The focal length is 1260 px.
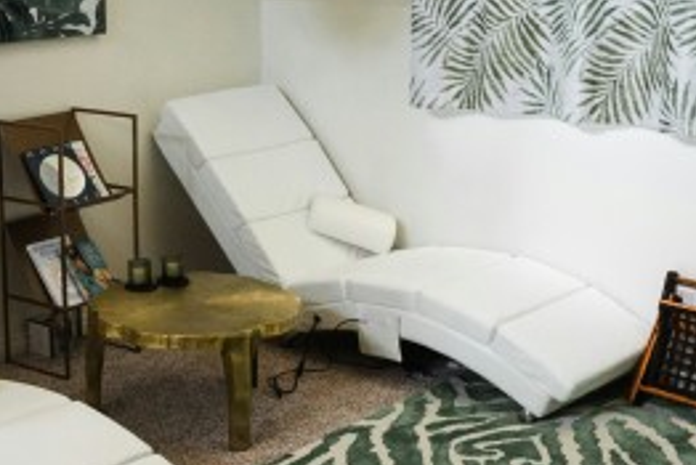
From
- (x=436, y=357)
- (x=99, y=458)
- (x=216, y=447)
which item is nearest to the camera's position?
(x=99, y=458)

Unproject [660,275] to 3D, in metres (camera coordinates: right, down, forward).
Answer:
(0.96, 0.13, 4.02)

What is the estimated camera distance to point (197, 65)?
469 centimetres

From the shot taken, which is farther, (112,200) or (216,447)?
(112,200)

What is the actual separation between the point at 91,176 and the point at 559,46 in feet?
5.13

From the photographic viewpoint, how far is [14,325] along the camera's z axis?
422 centimetres

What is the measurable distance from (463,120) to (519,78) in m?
0.29

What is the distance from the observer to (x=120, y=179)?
456cm

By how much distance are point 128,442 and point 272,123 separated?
2.02m

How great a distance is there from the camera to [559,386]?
3652 mm

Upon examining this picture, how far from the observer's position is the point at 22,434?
2.74m

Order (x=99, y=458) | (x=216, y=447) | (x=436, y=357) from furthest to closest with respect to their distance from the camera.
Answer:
1. (x=436, y=357)
2. (x=216, y=447)
3. (x=99, y=458)

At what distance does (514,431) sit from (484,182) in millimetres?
1005

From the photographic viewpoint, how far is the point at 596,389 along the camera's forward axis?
3862 mm

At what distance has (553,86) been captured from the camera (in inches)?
160

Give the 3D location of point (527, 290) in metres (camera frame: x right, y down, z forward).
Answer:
(0.55, 0.18, 3.98)

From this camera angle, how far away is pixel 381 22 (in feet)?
14.7

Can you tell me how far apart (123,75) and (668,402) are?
7.03ft

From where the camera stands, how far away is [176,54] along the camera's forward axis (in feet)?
15.1

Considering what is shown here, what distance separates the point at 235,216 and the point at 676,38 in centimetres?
151

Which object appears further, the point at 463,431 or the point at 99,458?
the point at 463,431

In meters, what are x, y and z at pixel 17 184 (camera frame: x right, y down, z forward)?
(-1.12, -0.16, 4.16)
